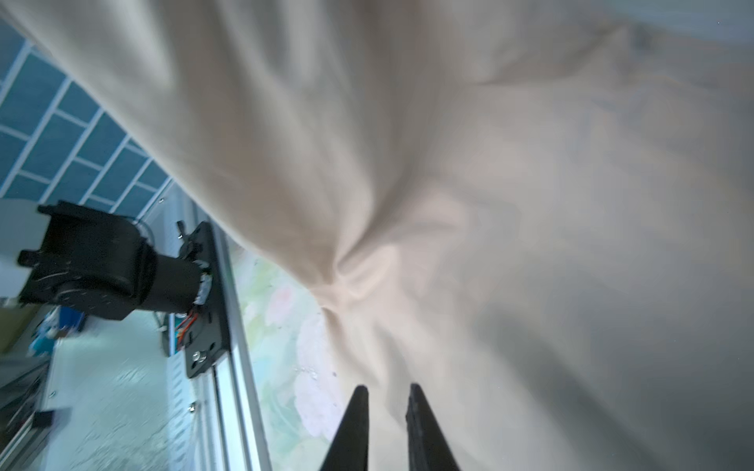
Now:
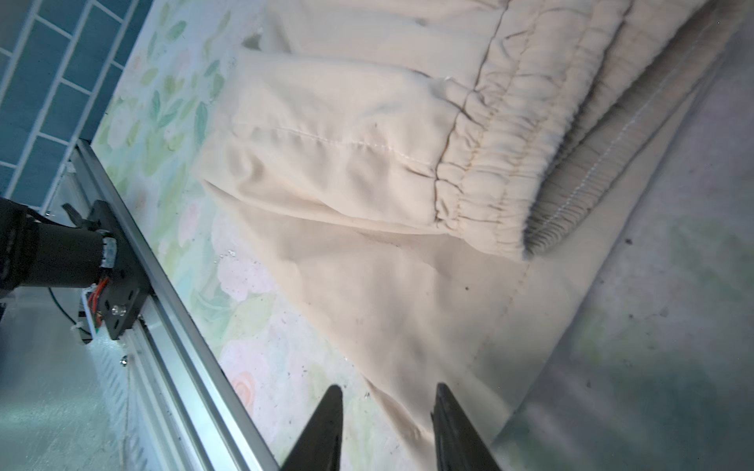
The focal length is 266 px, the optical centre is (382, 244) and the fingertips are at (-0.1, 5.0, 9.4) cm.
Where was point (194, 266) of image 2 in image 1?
[275, 357]
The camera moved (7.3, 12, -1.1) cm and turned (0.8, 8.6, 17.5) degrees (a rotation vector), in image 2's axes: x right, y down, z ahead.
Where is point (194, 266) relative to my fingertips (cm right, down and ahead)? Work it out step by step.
Match in image 1: (275, 357)
Lens distortion: small
Without the rotation = (275, 357) rotated by (-0.8, -8.6, -17.5) degrees = (269, 404)
Parallax in y = 404 - 266 = 138 px
Pixels from centre = 404 - 244 = 160 px
Depth = (focal length * move down - pixels from centre * move ahead) / parallax = (266 * 12 - 160 * (-1.1)) / 138 = (3192 - (-176)) / 138 = 3368 / 138 = 24.4 cm
Right of the camera = (x - centre x) * depth / focal length = (194 - 382) * 24.4 / 266 = -17.2 cm
Down from the camera = (y - centre y) * depth / focal length = (266 - 244) * 24.4 / 266 = 2.0 cm
From the fingertips = (right, down, depth) - fingertips = (-17.2, 2.0, 24.4) - (-0.1, 5.0, 9.4) = (-17.1, -3.0, 15.0) cm
Between the fingers? no
